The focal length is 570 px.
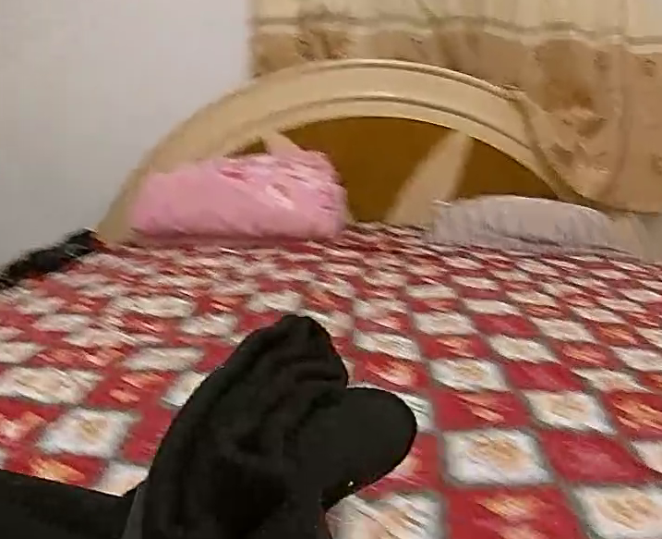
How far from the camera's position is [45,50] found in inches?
72.89

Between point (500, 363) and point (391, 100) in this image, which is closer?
point (500, 363)

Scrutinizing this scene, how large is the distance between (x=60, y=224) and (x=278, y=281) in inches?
49.26

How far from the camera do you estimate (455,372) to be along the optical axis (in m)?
0.591

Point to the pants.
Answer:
[262,447]

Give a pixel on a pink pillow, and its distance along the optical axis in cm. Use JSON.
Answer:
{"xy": [244, 197], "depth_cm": 143.4}

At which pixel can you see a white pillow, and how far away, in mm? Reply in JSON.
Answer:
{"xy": [521, 220], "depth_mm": 1455}

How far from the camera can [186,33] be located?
1792 millimetres

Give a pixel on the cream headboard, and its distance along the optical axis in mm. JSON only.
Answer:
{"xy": [355, 104], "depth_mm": 1711}

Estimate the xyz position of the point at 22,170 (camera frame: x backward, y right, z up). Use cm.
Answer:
(-187.9, -113.1, 40.6)

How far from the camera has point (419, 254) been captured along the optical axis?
130.7cm

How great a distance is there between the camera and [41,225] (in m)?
1.889

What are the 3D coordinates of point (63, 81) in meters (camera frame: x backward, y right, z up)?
(-1.851, -0.948, 0.728)

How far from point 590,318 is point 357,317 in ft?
1.217

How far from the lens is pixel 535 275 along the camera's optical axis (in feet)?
3.693

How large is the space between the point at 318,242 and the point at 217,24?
0.905 m

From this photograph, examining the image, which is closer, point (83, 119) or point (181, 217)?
point (181, 217)

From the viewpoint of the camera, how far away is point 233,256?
1303 mm

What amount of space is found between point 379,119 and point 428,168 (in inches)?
8.19

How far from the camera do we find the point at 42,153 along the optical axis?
187.0cm

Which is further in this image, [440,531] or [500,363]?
[500,363]
